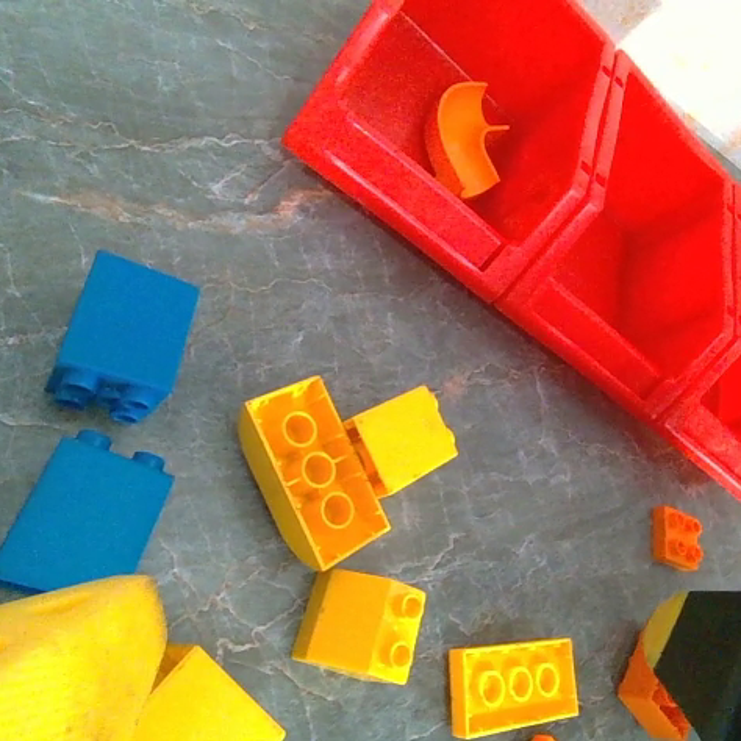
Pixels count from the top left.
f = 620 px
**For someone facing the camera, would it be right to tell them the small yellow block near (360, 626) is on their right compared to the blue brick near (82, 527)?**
no

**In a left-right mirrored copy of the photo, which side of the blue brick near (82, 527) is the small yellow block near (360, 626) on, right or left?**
left

